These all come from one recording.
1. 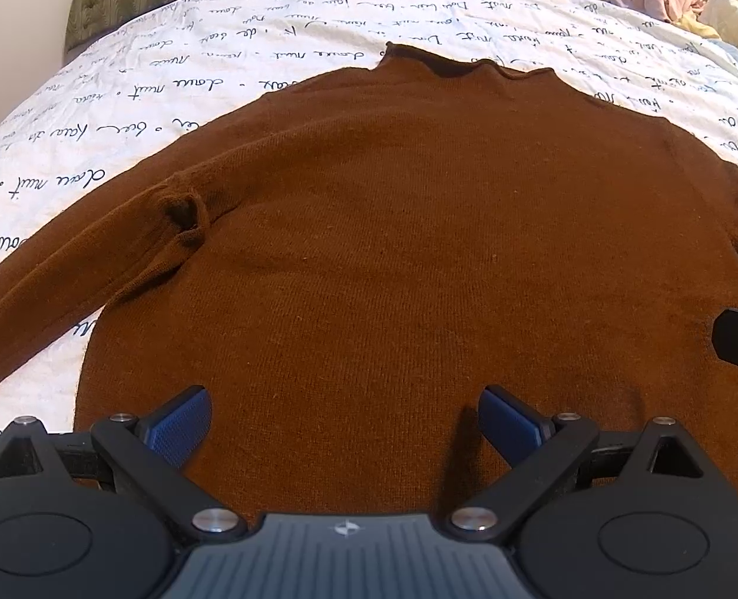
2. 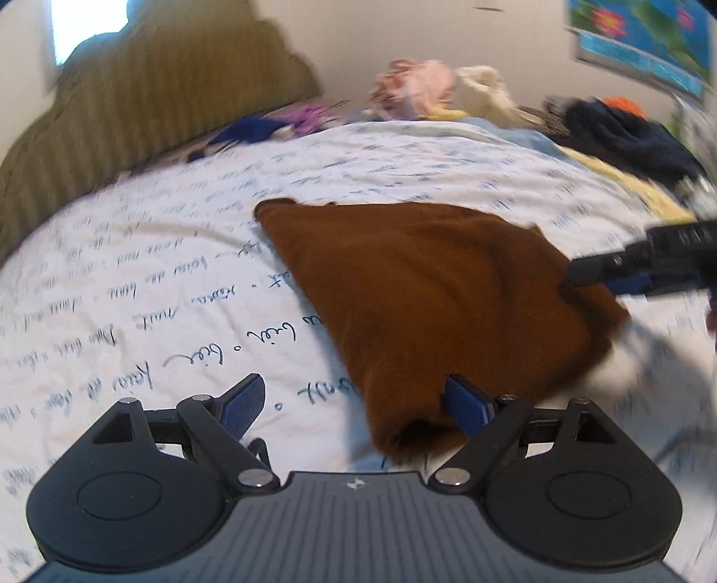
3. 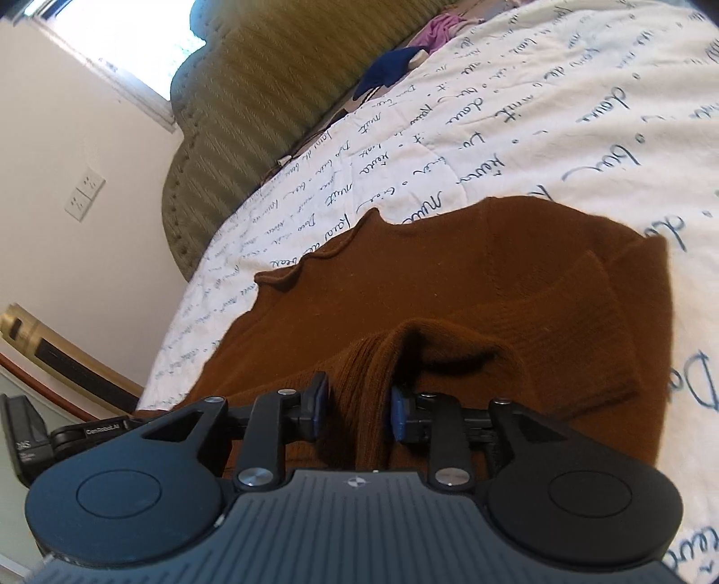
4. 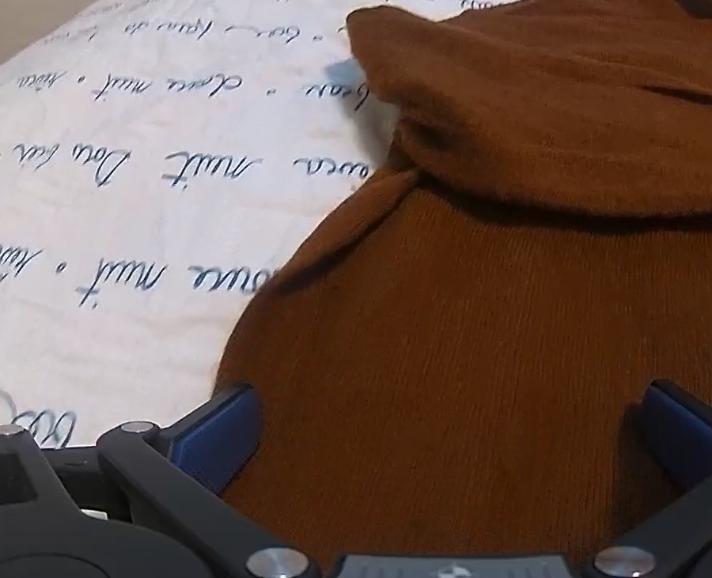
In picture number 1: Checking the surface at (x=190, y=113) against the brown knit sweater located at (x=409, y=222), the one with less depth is the brown knit sweater located at (x=409, y=222).
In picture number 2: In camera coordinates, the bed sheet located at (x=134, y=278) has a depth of 30.5 cm.
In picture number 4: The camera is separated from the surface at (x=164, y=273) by 19.9 cm.
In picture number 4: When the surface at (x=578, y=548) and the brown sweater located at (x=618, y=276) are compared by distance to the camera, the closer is the surface at (x=578, y=548).
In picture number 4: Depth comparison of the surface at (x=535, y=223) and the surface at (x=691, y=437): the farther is the surface at (x=535, y=223).
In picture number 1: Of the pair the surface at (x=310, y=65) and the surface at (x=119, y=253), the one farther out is the surface at (x=310, y=65).
